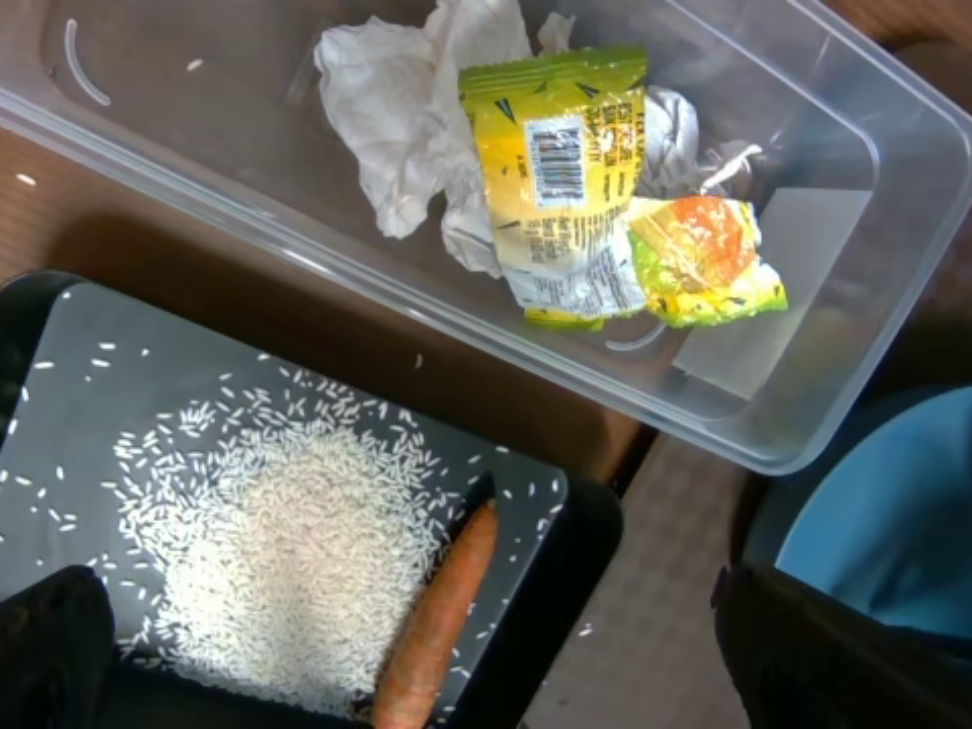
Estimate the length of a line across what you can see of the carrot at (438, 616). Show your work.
True span ≈ 2.4 cm
Opposite edges: (415, 607), (462, 626)
Apparent span = √((462 − 415)² + (626 − 607)²) = 51 px
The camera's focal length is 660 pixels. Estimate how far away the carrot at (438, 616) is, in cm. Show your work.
Depth = focal length × true span ÷ apparent span = 660 × 2.4 ÷ 51 = 31.1 cm
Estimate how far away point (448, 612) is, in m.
0.31
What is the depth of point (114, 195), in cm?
26.2
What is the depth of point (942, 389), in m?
0.33
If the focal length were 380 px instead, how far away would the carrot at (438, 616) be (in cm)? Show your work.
Depth = focal length × true span ÷ apparent span = 380 × 2.4 ÷ 51 = 17.9 cm
